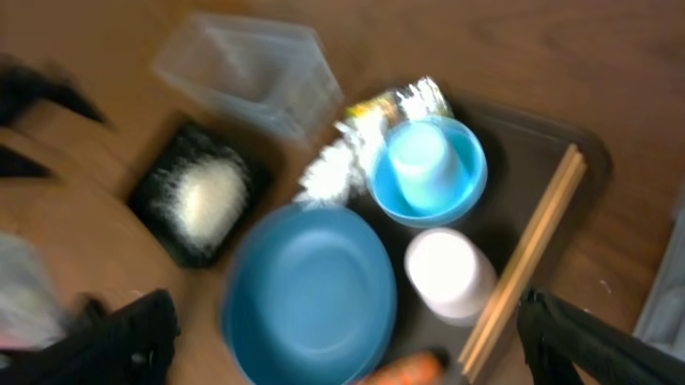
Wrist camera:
> Tell me, which is farther from the gripper's fingertips: the light blue bowl @ (386, 191) or the black tray @ (527, 140)?
the black tray
> From the camera's viewpoint, is the white cup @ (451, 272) to the left of the gripper? Return a boolean.
false
> Which direction on screen, down or up, brings the light blue bowl @ (386, 191) to the white cup?
down
> If the gripper travels 8.1 cm the way it's pointing, do its fingertips stop short of the point level with the white cup? Return a boolean.
true
